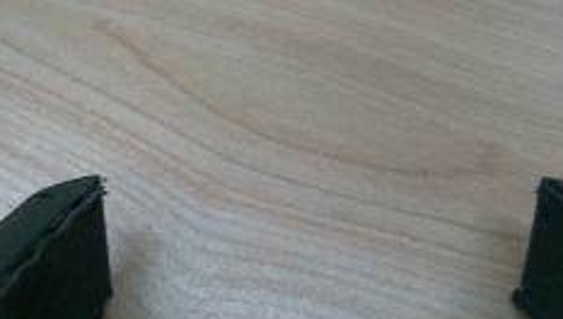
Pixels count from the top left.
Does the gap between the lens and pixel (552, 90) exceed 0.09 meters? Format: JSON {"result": true}
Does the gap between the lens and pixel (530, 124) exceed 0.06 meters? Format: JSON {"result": true}
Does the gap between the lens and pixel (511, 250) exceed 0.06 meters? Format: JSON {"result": true}
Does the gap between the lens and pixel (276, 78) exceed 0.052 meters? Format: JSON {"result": true}
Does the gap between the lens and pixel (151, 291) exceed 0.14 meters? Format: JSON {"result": false}
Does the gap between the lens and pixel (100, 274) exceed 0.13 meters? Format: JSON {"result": false}
